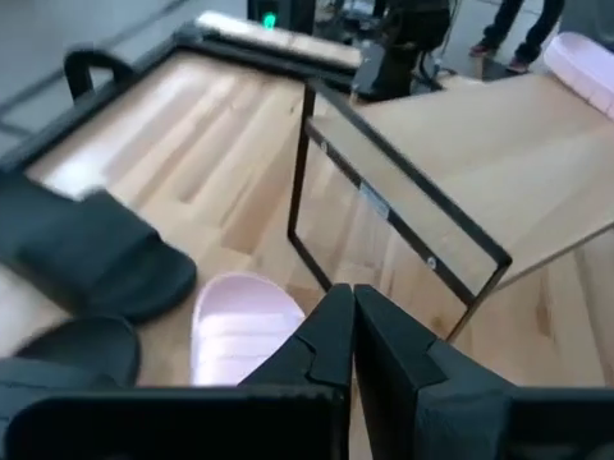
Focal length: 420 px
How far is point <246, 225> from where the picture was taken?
~461 millimetres
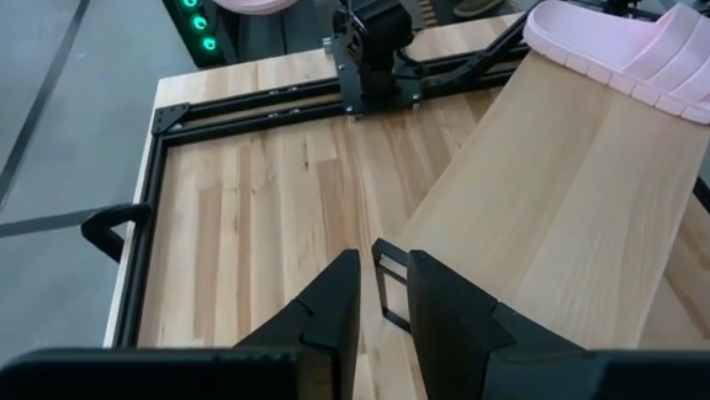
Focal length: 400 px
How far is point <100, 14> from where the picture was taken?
~2704 millimetres
